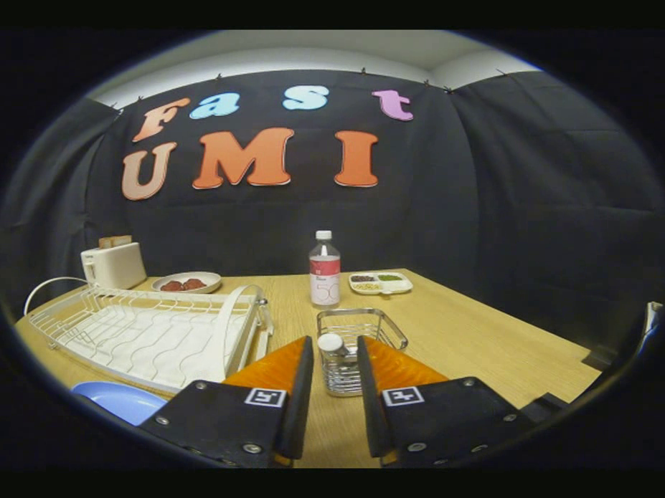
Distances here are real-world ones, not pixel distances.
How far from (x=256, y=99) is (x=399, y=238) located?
773 millimetres

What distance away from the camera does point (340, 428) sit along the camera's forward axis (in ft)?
0.471

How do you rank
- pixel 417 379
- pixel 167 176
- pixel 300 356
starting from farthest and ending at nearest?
1. pixel 167 176
2. pixel 300 356
3. pixel 417 379

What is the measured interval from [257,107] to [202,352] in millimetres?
850

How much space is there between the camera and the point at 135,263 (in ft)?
1.712

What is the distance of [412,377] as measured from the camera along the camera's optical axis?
0.086 m

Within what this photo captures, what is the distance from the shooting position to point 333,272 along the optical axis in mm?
432

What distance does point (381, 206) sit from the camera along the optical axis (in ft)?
2.470

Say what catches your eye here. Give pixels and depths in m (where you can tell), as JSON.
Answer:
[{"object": "divided snack tray", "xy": [381, 282], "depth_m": 0.567}, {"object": "wooden table", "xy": [473, 342], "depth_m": 0.269}, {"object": "small wire basket", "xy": [392, 333]}, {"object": "white wire dish rack", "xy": [150, 335]}, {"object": "white toaster", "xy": [112, 266]}, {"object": "clear bottle", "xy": [324, 271]}]

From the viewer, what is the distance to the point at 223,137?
0.657m

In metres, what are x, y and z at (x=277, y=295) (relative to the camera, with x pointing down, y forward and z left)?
(0.122, 0.520, 0.127)

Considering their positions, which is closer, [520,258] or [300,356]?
[300,356]

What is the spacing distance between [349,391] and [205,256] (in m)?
0.690

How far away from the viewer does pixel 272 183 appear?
0.699 meters

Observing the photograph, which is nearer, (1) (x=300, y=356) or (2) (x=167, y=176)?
(1) (x=300, y=356)

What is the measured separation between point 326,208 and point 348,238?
131mm

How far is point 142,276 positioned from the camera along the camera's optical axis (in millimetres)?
554

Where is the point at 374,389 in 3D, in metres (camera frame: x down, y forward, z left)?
(0.066, 0.079, -0.018)
